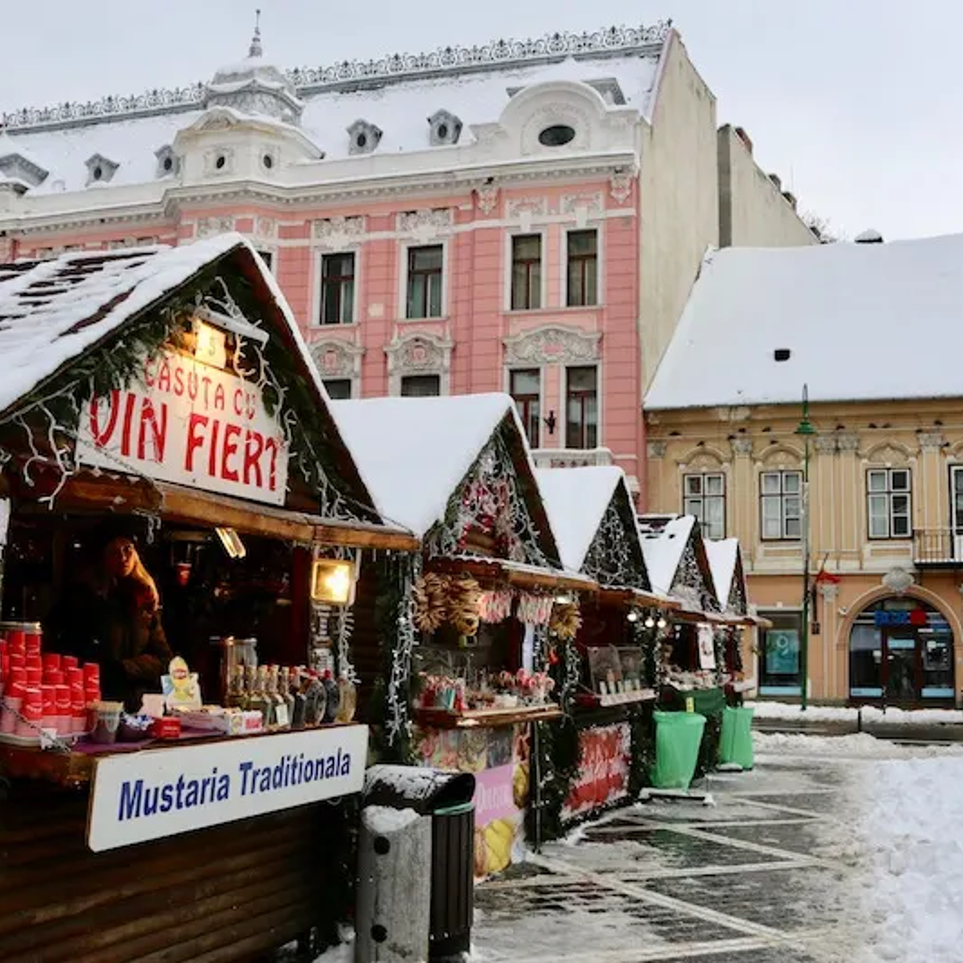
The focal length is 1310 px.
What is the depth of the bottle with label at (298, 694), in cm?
800.0
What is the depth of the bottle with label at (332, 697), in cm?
829.7
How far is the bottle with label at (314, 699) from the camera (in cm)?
811.7
